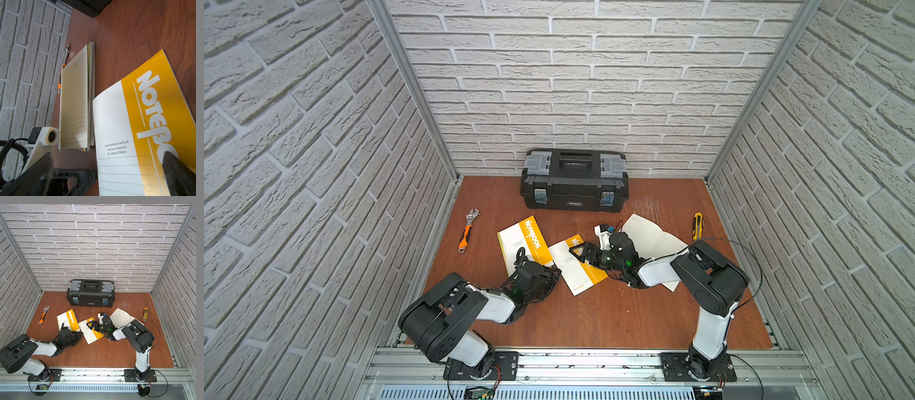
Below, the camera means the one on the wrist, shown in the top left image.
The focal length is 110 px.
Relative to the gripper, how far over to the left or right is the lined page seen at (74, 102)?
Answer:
7.7 centimeters to the left
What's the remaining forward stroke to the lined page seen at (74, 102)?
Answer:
~14.8 centimeters
